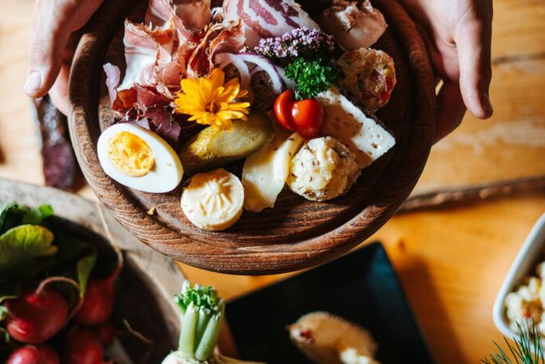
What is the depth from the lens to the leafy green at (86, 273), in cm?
73.4
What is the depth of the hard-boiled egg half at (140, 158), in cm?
63.4
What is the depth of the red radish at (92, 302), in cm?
75.5
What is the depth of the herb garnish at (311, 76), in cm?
62.9
